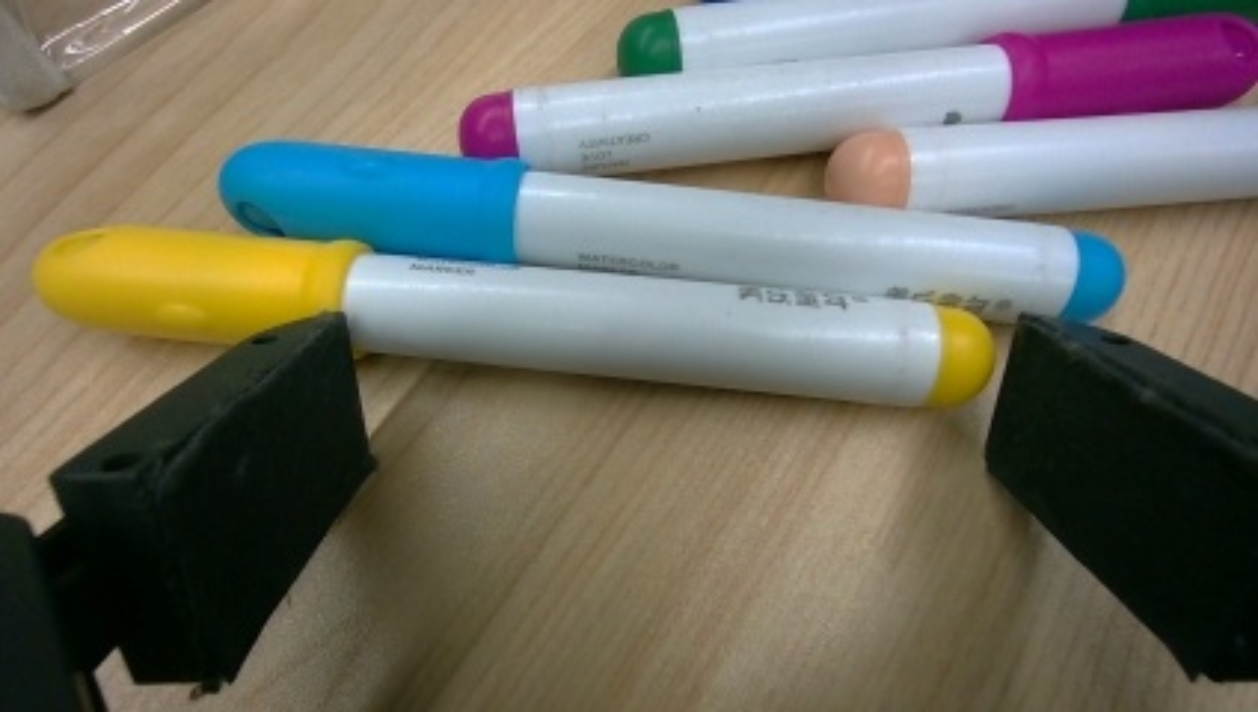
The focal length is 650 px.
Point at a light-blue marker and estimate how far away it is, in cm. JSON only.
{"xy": [669, 229], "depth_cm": 9.3}
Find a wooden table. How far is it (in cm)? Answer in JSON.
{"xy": [669, 591], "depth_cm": 8.8}
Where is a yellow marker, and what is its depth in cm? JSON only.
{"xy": [594, 318], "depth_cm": 8.7}
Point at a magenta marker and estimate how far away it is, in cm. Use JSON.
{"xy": [861, 96], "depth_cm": 10.3}
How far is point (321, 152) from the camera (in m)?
0.096
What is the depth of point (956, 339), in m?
0.086
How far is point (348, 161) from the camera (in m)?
0.096
